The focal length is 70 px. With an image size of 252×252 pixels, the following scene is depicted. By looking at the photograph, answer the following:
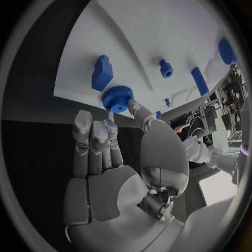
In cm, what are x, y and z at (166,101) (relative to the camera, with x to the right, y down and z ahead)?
(12.8, -5.8, 18.5)

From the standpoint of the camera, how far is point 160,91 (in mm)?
142

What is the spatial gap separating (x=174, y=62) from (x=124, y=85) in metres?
0.08

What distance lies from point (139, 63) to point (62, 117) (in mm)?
207

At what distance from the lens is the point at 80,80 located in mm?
77

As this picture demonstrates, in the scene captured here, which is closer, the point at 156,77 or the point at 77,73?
the point at 77,73

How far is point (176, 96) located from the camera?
0.17 meters

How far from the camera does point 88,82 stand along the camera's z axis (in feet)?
0.28

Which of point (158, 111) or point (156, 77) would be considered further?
point (158, 111)

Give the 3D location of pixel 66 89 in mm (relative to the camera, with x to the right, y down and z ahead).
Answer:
(-84, -43, 79)

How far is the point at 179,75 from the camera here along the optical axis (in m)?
0.09

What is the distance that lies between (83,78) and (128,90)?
0.07 meters

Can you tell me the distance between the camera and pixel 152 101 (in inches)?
7.34

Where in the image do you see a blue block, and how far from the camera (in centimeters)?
[101, 72], 5.1 centimeters

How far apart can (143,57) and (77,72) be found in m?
0.08

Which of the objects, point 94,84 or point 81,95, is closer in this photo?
point 94,84

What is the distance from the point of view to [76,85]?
8.2 centimetres

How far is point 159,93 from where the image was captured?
15.2cm
